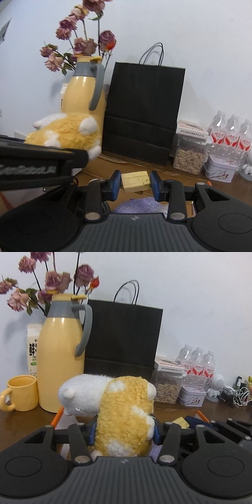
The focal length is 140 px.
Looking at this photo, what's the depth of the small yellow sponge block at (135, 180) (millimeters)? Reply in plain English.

That's 120 mm.

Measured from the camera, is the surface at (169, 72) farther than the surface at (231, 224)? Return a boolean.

true

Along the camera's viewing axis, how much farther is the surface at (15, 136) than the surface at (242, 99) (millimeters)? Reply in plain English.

Looks like 568 mm.

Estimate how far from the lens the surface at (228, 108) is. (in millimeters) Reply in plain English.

The surface at (228, 108) sits about 455 mm away.

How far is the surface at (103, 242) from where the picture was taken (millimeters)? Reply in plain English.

Estimated at 38 mm.

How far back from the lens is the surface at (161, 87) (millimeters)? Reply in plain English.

It's 435 mm away.

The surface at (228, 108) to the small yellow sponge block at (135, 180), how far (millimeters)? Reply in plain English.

I get 527 mm.

